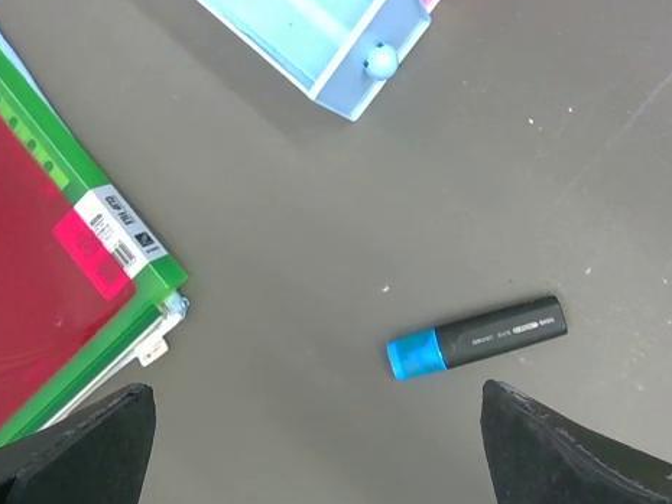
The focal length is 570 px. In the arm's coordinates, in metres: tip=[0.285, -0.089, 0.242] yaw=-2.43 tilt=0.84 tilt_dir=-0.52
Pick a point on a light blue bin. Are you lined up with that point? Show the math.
Light blue bin: pixel (308, 38)
Where the gripper would land if it went straight down: (440, 324)
Offset right in the picture ≈ -0.083 m
Offset up in the picture ≈ 0.181 m
Picture right, in the arm's axes = (cos(yaw), sin(yaw)) = (cos(-2.43), sin(-2.43)) = (-0.757, -0.653)
Picture up, in the arm's axes = (-sin(yaw), cos(yaw)) = (0.653, -0.757)
Move = offset right × picture right + offset up × picture up = -0.083 × (-0.757, -0.653) + 0.181 × (0.653, -0.757) = (0.181, -0.083) m
Goal = tip + move = (0.285, -0.089) + (0.181, -0.083) = (0.466, -0.172) m
Length of the move = √(0.181² + (-0.083)²) = 0.199 m
Lined up (within 0.02 m)? 0.199 ≥ 0.02, so no
